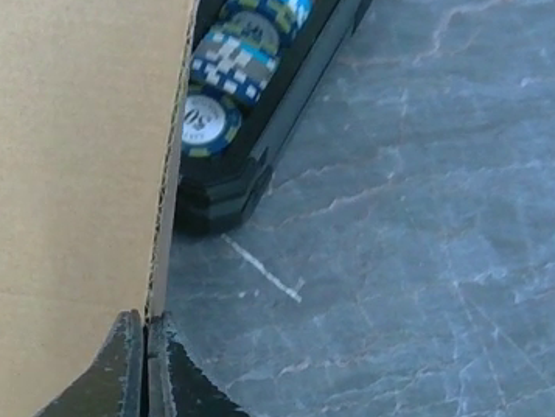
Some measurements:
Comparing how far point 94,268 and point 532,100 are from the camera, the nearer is point 94,268.
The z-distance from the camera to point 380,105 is 39.2 cm.
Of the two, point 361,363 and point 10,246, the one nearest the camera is point 10,246.
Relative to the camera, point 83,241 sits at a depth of 17.6 cm.
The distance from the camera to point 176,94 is 16.3 cm.
